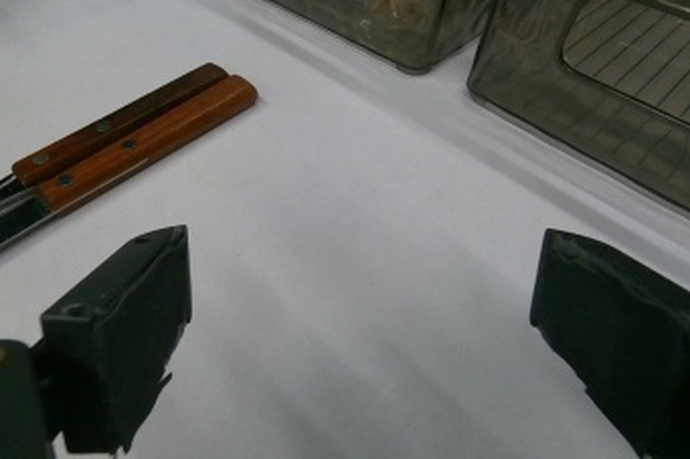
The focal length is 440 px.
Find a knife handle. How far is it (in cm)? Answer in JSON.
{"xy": [47, 160], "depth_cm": 16.9}
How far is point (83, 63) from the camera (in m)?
0.228
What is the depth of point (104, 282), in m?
0.068
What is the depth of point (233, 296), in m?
0.143
